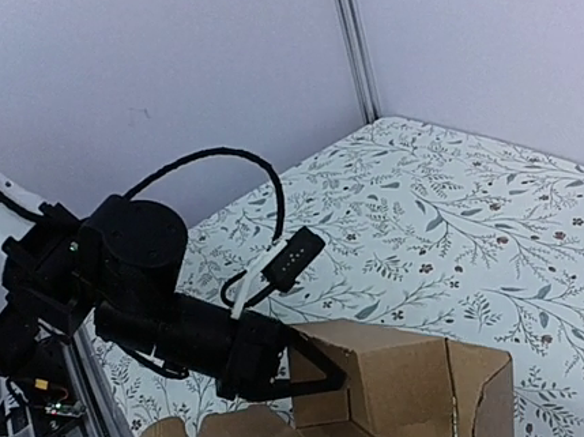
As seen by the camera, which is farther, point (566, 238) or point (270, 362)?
point (566, 238)

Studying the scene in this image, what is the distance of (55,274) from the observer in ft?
1.040

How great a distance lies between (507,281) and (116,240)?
403 mm

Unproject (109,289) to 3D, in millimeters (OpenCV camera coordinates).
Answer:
(-124, 46, 297)

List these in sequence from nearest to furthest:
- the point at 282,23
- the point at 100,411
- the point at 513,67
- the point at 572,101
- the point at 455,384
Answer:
the point at 455,384
the point at 100,411
the point at 572,101
the point at 513,67
the point at 282,23

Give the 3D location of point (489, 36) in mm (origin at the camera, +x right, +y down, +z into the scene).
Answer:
(304, -295, 652)

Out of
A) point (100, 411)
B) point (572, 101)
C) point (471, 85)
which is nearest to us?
point (100, 411)

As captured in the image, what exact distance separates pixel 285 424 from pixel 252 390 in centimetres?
5.3

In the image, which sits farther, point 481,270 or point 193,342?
point 481,270

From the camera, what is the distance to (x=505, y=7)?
23.62 inches

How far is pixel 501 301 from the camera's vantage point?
45.2 centimetres

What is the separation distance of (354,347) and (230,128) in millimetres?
666

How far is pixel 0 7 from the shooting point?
545 mm

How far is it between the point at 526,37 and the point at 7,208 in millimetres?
687

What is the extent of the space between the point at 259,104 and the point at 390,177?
28.7cm

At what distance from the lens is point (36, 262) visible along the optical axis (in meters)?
0.320

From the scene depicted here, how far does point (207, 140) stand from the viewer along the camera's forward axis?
31.85 inches

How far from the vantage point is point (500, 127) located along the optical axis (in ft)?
2.386

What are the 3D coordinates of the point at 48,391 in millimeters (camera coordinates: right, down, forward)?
(-306, 204, 493)

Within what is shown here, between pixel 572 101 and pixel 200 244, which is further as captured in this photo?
pixel 200 244

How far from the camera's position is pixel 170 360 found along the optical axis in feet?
1.114

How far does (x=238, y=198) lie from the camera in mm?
878

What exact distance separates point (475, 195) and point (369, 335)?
0.443m
